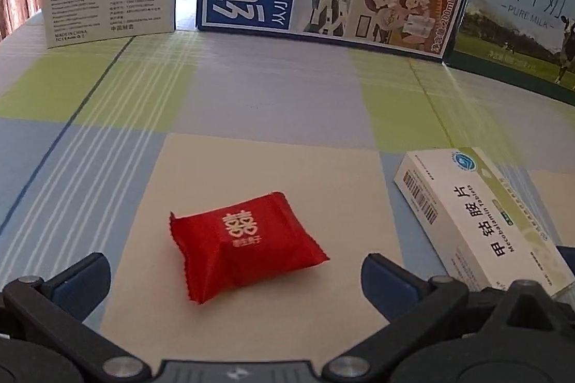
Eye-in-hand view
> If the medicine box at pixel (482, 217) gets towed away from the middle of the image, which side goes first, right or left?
Right
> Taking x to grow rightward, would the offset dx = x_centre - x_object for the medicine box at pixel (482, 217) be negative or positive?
Negative
